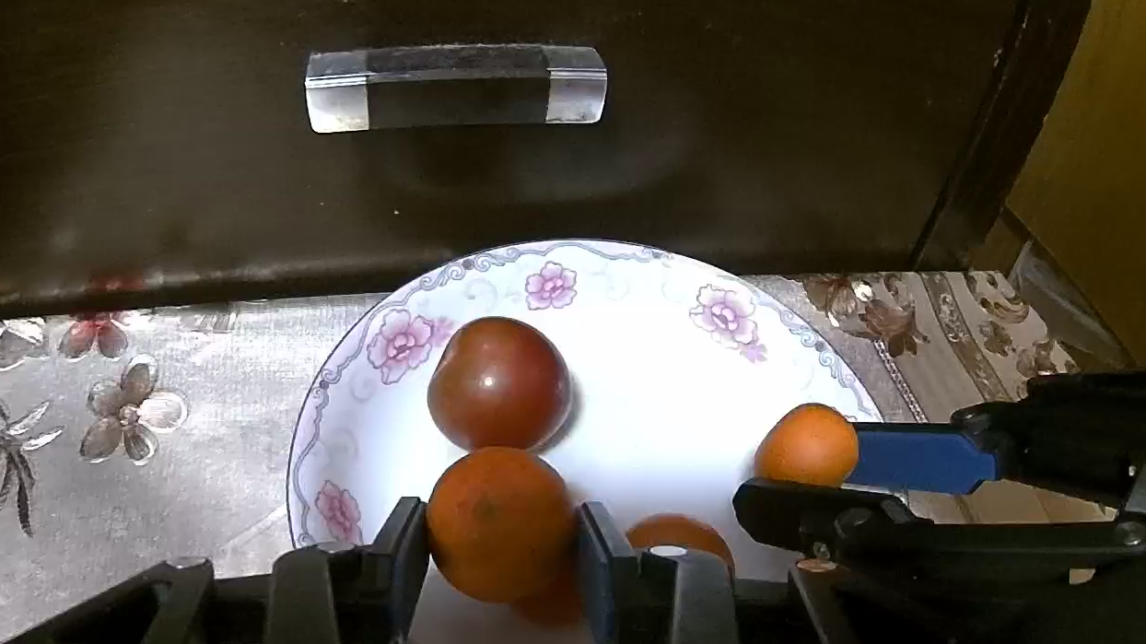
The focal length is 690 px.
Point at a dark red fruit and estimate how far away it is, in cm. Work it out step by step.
Pixel: (499, 381)
Edge pixels: (429, 382), (573, 386)
Size in the image = √((573 − 429)² + (386 − 382)²) = 144 px
True size ≈ 4.2 cm
Depth = focal length × true size ÷ size in the image = 690 × 4.2 ÷ 144 = 20.1 cm
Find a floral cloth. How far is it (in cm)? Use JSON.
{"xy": [64, 418], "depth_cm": 21.4}
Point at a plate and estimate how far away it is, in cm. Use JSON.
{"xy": [728, 308], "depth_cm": 23.5}
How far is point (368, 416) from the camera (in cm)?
20.6
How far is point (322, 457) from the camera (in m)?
0.19
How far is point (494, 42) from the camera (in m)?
0.20
